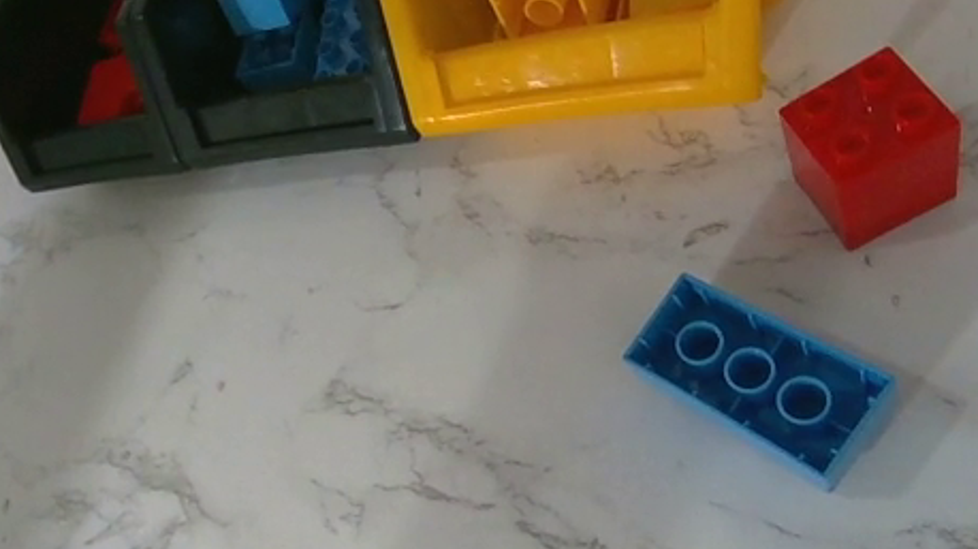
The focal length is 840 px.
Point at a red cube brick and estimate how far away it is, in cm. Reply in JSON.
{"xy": [870, 139], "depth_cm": 21.4}
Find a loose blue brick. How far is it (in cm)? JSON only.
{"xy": [759, 379], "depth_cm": 23.1}
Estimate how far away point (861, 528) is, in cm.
22.0
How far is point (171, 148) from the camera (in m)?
0.37
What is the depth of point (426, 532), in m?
0.28
